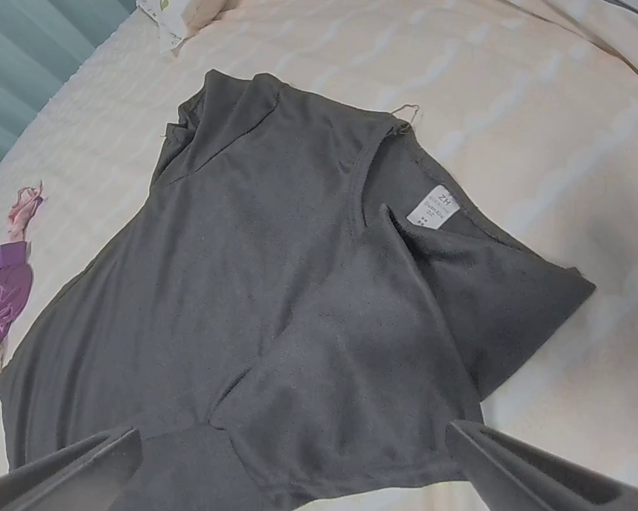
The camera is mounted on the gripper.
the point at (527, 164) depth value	206mm
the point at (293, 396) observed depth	188mm
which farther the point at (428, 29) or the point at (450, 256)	the point at (428, 29)
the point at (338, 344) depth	187mm
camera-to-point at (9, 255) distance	419mm
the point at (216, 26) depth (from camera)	473mm
